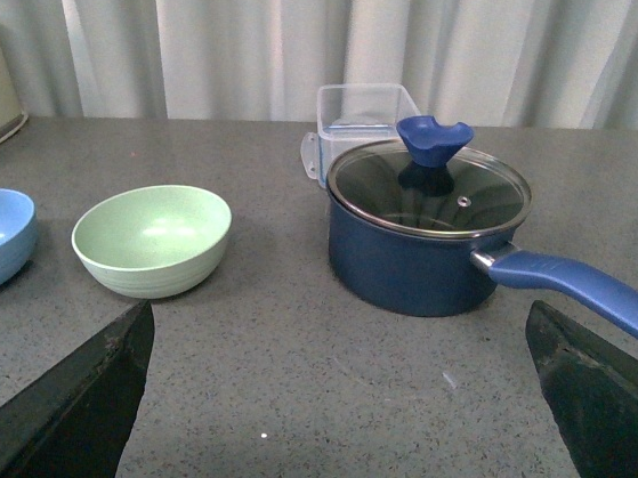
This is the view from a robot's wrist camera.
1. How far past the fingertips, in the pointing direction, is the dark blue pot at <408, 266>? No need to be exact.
That'd be 20 cm.
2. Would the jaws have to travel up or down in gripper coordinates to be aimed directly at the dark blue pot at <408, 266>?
Move down.
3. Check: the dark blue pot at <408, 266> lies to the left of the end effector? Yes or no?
No.
